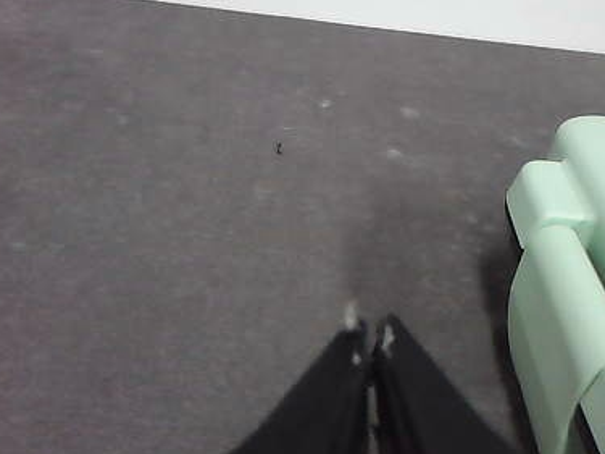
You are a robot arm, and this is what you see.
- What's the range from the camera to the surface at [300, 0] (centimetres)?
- Roughly 69.4 centimetres
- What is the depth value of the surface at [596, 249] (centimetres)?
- Roughly 27.6 centimetres
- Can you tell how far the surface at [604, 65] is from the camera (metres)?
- Roughly 0.676 metres
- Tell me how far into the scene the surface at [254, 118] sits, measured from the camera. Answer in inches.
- Roughly 19.9 inches
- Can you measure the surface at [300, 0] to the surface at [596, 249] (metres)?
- Roughly 0.490 metres
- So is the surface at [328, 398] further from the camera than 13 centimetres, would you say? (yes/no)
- No
